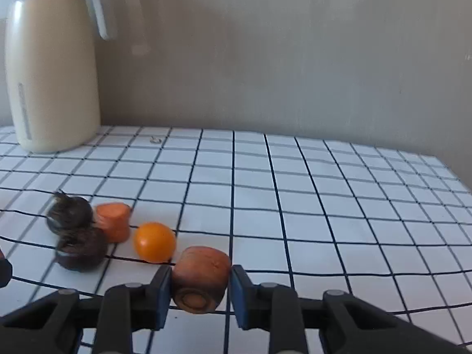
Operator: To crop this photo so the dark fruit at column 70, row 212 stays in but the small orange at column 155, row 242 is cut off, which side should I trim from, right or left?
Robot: right
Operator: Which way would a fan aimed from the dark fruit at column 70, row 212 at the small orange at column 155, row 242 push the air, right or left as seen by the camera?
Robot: right
